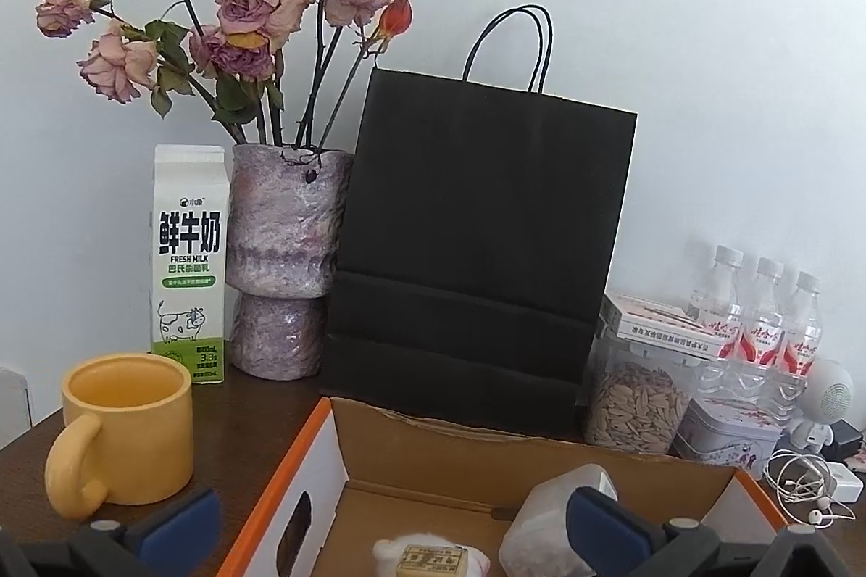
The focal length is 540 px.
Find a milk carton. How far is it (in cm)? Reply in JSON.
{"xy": [188, 267], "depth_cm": 47.4}
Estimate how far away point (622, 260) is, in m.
0.57
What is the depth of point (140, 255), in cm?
65.8
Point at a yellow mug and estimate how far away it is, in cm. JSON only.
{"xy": [127, 437], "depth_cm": 31.0}
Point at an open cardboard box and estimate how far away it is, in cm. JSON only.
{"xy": [319, 455], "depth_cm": 33.9}
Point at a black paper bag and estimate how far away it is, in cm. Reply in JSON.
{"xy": [478, 267], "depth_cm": 48.9}
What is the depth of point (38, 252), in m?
0.69
